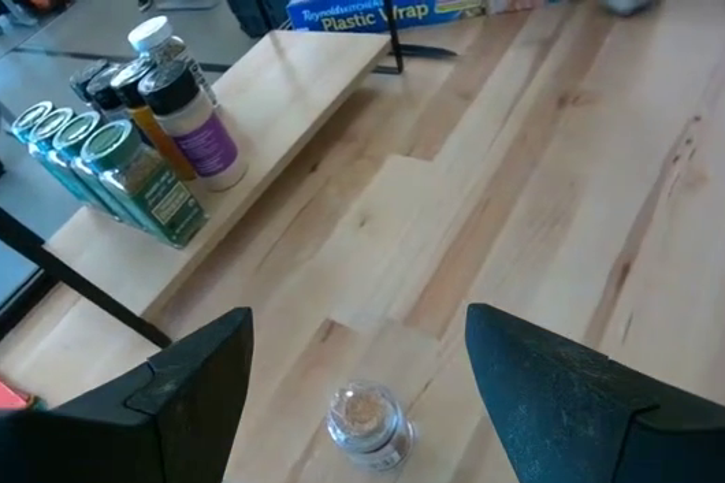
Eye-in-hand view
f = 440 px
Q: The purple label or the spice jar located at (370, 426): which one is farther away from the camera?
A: the purple label
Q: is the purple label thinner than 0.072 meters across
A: yes
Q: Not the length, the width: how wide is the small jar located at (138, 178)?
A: around 0.043 meters
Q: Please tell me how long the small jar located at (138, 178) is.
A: around 0.110 meters
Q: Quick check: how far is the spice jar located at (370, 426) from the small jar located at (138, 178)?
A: around 0.242 meters
